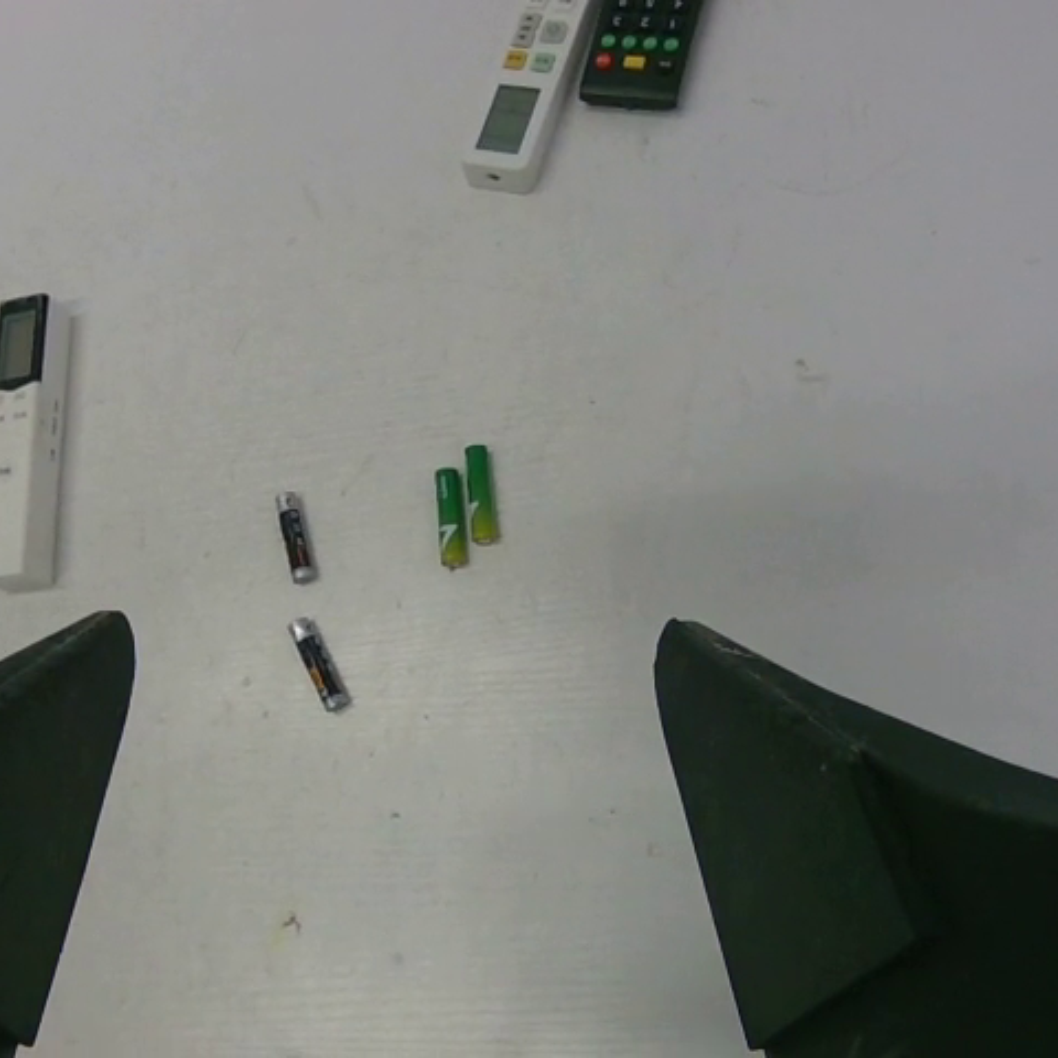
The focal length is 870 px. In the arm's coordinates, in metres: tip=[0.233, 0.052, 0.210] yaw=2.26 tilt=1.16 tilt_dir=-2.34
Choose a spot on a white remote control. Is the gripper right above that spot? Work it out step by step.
White remote control: pixel (541, 60)
Where the gripper would land: (533, 713)
Offset right in the picture: about 0.018 m
Offset up in the picture: about 0.305 m
Picture right, in the arm's axes = (cos(yaw), sin(yaw)) = (cos(2.26), sin(2.26)) = (-0.636, 0.772)
Picture up, in the arm's axes = (-sin(yaw), cos(yaw)) = (-0.772, -0.636)
Move = offset right * picture right + offset up * picture up = 0.018 * (-0.636, 0.772) + 0.305 * (-0.772, -0.636) = (-0.247, -0.180) m
New position = tip + move = (0.233, 0.052) + (-0.247, -0.180) = (-0.014, -0.128) m
Distance to move = sqrt((-0.247)^2 + (-0.180)^2) = 0.306 m
Lined up (within 0.02 m)? 0.306 >= 0.02, so no
